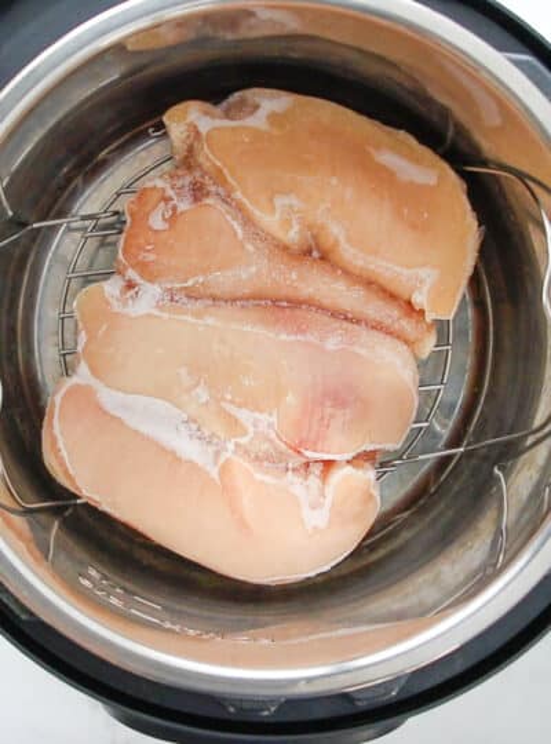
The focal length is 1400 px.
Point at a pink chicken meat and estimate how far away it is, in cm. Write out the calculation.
Location: (262, 334)
Edge pixels: (171, 549), (357, 115)
Span in the image = √((357 − 171)² + (549 − 115)²) = 472 px
Physical span ≈ 19.2 cm
Depth = focal length × physical span ÷ span in the image = 1400 × 19.2 ÷ 472 = 56.9 cm
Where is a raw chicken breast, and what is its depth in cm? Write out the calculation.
Location: (252, 369)
Edge pixels: (79, 323), (415, 411)
Span in the image = √((415 − 79)² + (411 − 323)²) = 347 px
Physical span ≈ 14.1 cm
Depth = focal length × physical span ÷ span in the image = 1400 × 14.1 ÷ 347 = 56.9 cm
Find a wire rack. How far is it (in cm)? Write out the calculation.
Location: (116, 229)
Edge pixels: (75, 254), (441, 397)
Span in the image = √((441 − 75)² + (397 − 254)²) = 393 px
Physical span ≈ 17.8 cm
Depth = focal length × physical span ÷ span in the image = 1400 × 17.8 ÷ 393 = 63.4 cm
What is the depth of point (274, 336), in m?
0.564
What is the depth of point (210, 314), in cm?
56.7
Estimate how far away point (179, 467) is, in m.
0.568
